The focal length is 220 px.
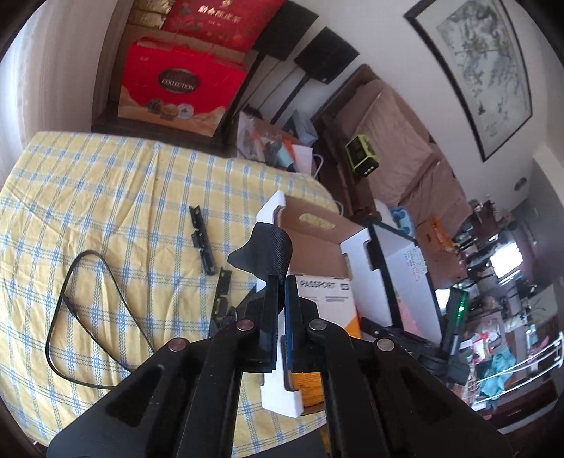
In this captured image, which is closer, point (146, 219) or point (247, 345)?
point (247, 345)

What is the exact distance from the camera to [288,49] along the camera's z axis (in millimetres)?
550

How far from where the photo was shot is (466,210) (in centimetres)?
148.7

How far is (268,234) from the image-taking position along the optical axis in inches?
5.50

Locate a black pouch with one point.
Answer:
(264, 250)

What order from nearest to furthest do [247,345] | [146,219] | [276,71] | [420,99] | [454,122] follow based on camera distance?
[247,345] → [146,219] → [276,71] → [420,99] → [454,122]

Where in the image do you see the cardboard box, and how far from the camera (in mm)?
[317, 240], 363 mm

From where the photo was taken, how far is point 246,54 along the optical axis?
0.484 metres

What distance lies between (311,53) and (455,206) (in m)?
1.621

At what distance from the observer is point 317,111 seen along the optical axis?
3.393 ft

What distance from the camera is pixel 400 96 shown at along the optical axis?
2.818 ft

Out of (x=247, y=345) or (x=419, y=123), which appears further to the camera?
(x=419, y=123)

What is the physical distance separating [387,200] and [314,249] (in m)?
0.893

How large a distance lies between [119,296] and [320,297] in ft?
0.695

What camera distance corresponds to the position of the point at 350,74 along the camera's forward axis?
33.92 inches

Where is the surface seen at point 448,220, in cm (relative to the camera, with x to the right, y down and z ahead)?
(144.0, -5.8, 146.0)

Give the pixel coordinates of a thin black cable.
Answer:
(73, 308)

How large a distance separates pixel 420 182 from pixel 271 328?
4.928 ft

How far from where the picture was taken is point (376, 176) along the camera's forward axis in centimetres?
95.2

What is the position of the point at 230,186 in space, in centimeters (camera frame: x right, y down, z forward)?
(-7.3, -6.0, 31.4)
